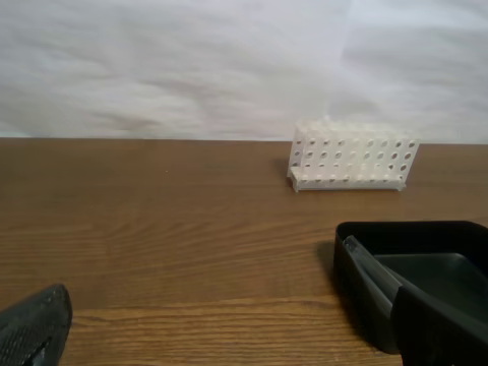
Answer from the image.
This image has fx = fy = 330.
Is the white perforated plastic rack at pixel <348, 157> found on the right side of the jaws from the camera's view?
Yep.
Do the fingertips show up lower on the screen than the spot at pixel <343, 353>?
Nope.
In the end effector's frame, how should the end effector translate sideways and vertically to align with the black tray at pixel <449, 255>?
Right by 9.9 inches and down by 6.7 inches.
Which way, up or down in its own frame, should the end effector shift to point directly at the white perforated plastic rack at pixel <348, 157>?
Down.
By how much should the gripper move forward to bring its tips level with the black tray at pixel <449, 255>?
Approx. 9.5 inches.
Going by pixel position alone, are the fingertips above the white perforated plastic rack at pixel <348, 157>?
Nope.
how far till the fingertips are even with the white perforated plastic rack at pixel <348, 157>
Approx. 15.0 inches.
